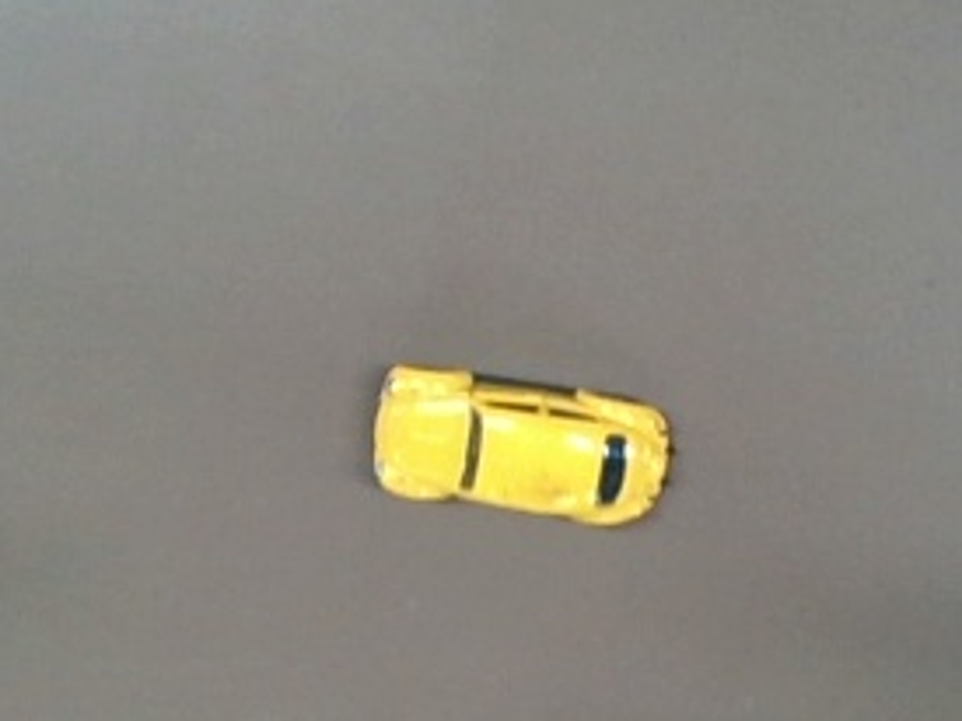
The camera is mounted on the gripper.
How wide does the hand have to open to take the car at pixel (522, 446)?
That'd be about 4.3cm.
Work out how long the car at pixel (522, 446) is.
My estimate is 10.7cm.
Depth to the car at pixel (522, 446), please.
46.9cm from the camera.
